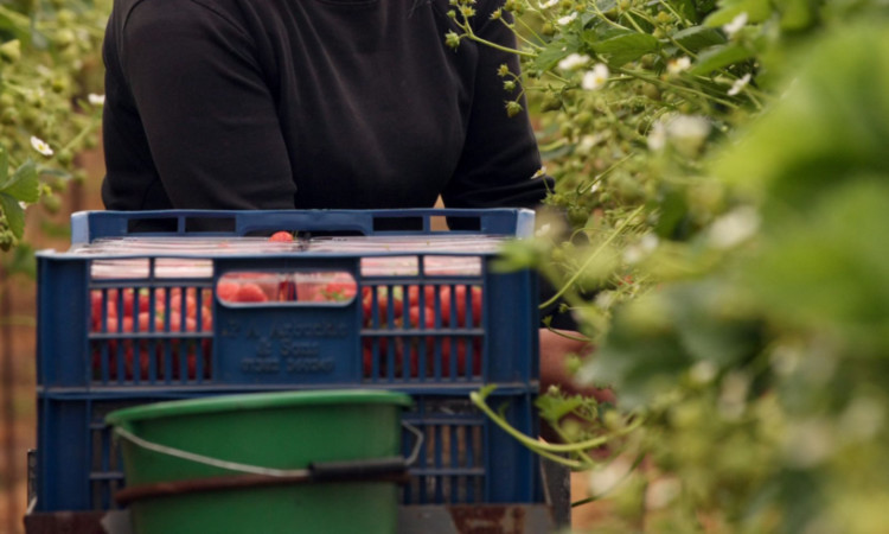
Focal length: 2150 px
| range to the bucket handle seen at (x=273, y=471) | 1.7 m |
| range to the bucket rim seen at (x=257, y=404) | 1.7 m |
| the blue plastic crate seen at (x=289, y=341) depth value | 1.8 m |
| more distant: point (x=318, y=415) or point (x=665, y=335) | Point (x=318, y=415) |
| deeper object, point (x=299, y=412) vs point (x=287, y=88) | Point (x=287, y=88) |
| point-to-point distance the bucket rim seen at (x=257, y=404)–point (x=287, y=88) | 1.0 m |
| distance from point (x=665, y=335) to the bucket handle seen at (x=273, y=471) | 0.4 m |
